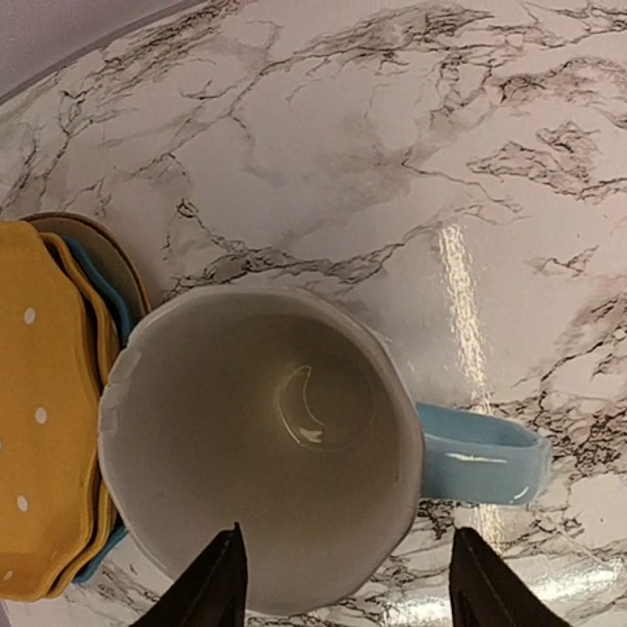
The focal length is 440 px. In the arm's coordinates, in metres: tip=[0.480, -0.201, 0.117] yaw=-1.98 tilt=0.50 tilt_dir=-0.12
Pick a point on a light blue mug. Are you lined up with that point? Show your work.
Light blue mug: at (257, 410)
Going straight down, the gripper lands at: (352, 536)
Gap right in the picture ≈ -0.049 m
Gap up in the picture ≈ 0.021 m
Picture right, in the arm's axes = (cos(yaw), sin(yaw)) = (cos(-1.98), sin(-1.98)) = (-0.398, -0.917)
Picture up, in the arm's axes = (-sin(yaw), cos(yaw)) = (0.917, -0.398)
Move = gap right * picture right + gap up * picture up = -0.049 * (-0.398, -0.917) + 0.021 * (0.917, -0.398) = (0.039, 0.037) m
Goal = tip + move = (0.480, -0.201) + (0.039, 0.037) = (0.519, -0.164) m
Distance to move = sqrt(0.039^2 + 0.037^2) = 0.054 m
Lined up (within 0.02 m)? 0.054 >= 0.02, so no
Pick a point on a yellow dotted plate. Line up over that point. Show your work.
Yellow dotted plate: at (8, 391)
Going straight down, the gripper lands at: (352, 536)
Gap right in the picture ≈ -0.171 m
Gap up in the picture ≈ 0.026 m
Picture right, in the arm's axes = (cos(yaw), sin(yaw)) = (cos(-1.98), sin(-1.98)) = (-0.398, -0.917)
Picture up, in the arm's axes = (-sin(yaw), cos(yaw)) = (0.917, -0.398)
Move = gap right * picture right + gap up * picture up = -0.171 * (-0.398, -0.917) + 0.026 * (0.917, -0.398) = (0.092, 0.146) m
Goal = tip + move = (0.480, -0.201) + (0.092, 0.146) = (0.572, -0.055) m
Distance to move = sqrt(0.092^2 + 0.146^2) = 0.173 m
Lined up before the move (within 0.02 m)? 0.173 >= 0.02, so no
